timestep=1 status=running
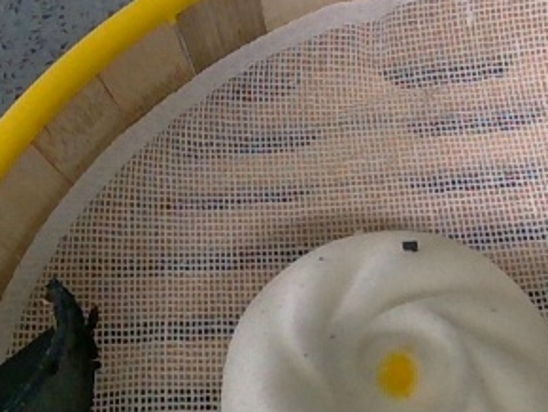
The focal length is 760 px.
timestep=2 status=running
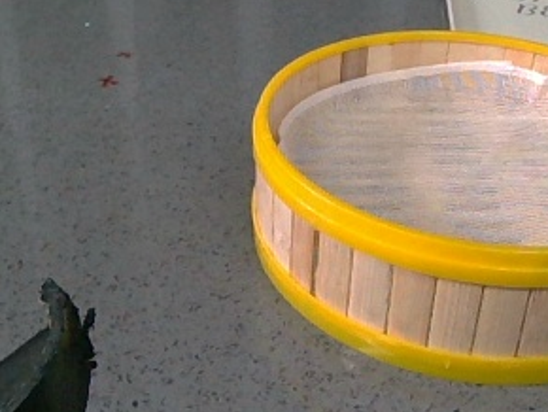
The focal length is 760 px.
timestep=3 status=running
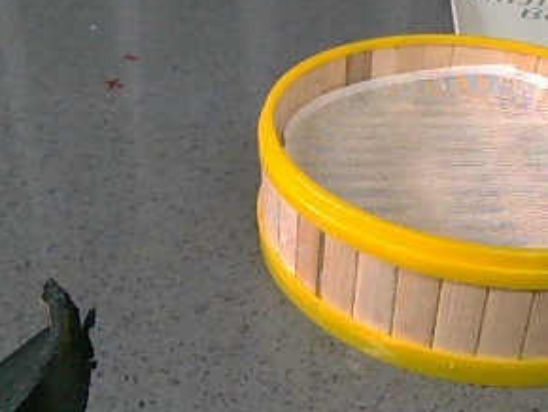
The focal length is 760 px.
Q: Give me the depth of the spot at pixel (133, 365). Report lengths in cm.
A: 31.5cm
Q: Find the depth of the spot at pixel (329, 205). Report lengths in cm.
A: 29.7cm
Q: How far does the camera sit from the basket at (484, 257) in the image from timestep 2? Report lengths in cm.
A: 26.9cm
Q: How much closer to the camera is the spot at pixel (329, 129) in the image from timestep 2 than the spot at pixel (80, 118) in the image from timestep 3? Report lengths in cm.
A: 7.9cm
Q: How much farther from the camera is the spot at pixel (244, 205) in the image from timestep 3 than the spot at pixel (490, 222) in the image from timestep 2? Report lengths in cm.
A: 6.2cm
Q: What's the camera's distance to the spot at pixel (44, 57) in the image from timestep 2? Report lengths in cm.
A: 56.3cm
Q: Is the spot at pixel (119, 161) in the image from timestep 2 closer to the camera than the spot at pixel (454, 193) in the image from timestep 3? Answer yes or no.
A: no
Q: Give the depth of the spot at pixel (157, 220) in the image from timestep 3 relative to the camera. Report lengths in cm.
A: 39.8cm
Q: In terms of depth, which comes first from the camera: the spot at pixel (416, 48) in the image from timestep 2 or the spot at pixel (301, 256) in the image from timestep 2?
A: the spot at pixel (301, 256) in the image from timestep 2
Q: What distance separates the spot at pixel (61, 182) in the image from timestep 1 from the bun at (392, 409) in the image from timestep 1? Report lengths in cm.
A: 7.4cm
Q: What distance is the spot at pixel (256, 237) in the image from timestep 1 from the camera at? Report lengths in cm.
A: 15.4cm
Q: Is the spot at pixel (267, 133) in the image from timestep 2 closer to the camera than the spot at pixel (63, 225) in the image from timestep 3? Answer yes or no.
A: yes
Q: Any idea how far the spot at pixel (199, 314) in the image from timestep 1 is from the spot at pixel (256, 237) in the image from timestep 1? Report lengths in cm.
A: 1.9cm
